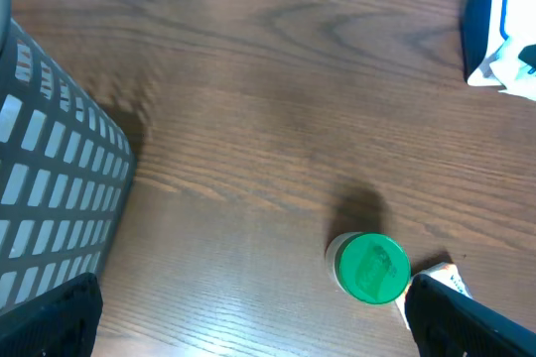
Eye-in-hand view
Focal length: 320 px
Does the grey basket at x=35, y=164 lie on the left-hand or right-hand side of the gripper? Reply in plain English.
Answer:
Left for the grey basket at x=35, y=164.
Would a 20 cm advance of the TCP along its approach vector fall short of the grey basket at x=35, y=164? Write 1 for yes and 0 for no.
Answer:
0
